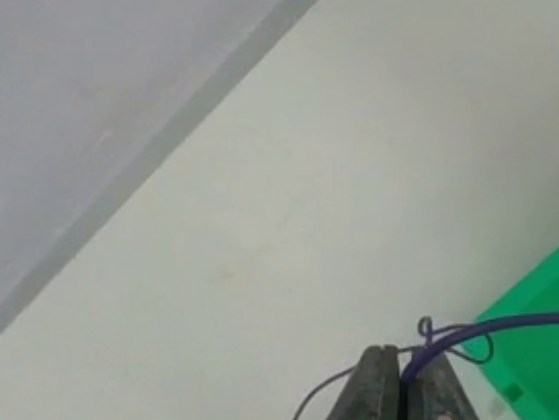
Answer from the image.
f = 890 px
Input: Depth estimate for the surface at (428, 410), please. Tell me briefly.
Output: In camera coordinates, the surface at (428, 410) has a depth of 10.8 centimeters.
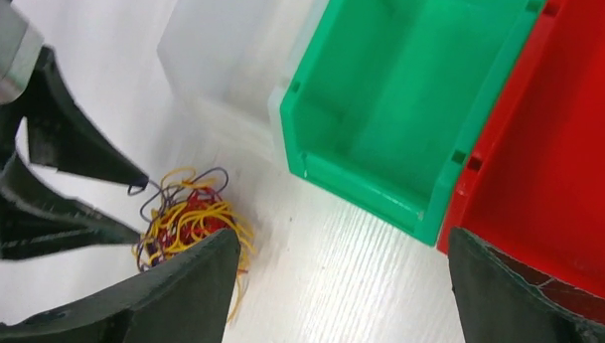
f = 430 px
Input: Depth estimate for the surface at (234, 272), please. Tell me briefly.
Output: In camera coordinates, the surface at (234, 272) has a depth of 14.7 centimeters.
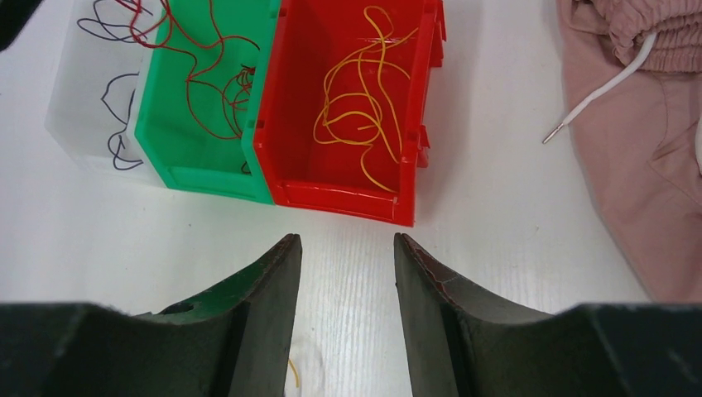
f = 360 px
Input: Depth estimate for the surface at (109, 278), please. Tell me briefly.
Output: In camera coordinates, the surface at (109, 278) has a depth of 39.6 centimeters.
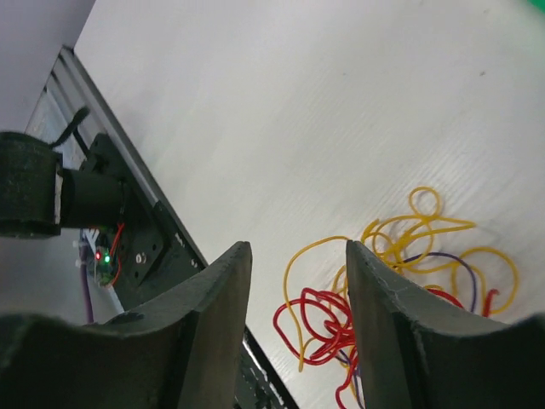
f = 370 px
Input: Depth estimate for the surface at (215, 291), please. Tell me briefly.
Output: In camera coordinates, the surface at (215, 291) has a depth of 9.3 centimeters.
